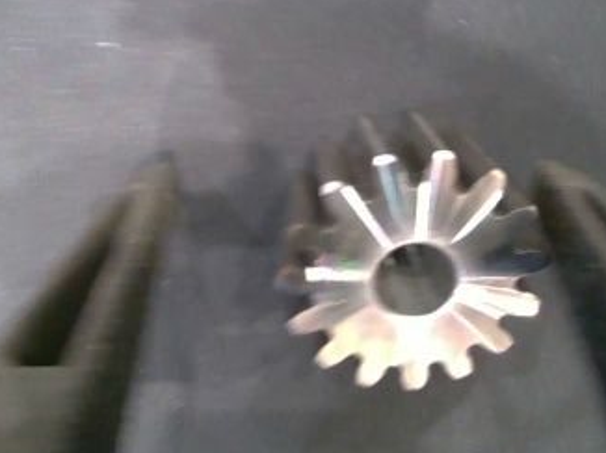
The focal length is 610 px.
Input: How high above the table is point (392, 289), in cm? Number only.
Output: 3.1
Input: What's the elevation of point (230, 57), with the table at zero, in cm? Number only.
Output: 0.0
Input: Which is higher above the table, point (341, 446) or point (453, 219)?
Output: point (453, 219)
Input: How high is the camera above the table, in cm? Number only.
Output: 12.7
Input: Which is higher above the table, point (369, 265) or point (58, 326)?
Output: point (58, 326)
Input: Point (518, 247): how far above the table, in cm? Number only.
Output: 3.3
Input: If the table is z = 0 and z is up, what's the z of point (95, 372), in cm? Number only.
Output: 6.6
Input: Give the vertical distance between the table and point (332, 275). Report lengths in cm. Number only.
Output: 3.4
